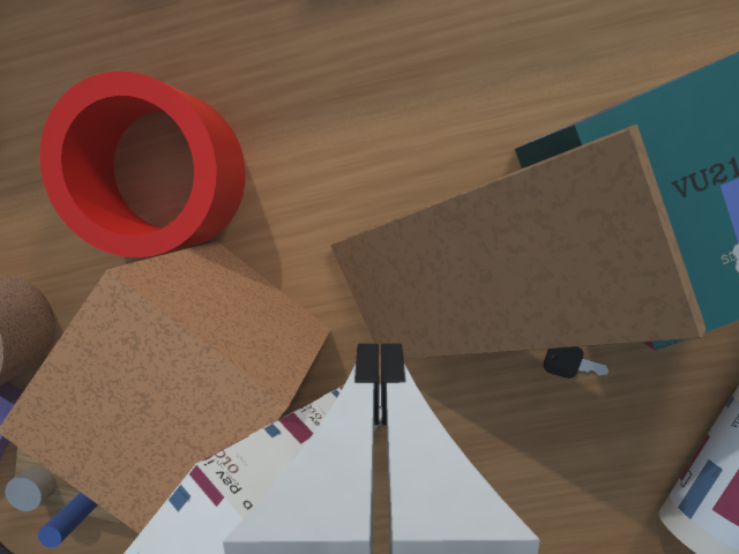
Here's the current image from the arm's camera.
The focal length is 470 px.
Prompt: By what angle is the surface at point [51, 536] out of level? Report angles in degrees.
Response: 0

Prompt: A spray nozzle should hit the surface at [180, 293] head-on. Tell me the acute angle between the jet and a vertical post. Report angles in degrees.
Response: 90

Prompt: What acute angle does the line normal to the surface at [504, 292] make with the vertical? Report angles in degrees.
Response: 41

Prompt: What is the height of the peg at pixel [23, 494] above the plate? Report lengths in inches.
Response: 0.6

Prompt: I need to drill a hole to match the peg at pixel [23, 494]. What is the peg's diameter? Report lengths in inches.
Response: 1.0

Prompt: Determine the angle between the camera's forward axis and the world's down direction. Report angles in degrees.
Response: 11

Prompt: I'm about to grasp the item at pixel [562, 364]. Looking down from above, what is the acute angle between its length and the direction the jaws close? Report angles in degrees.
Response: 16

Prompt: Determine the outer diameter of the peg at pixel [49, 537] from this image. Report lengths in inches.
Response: 0.6

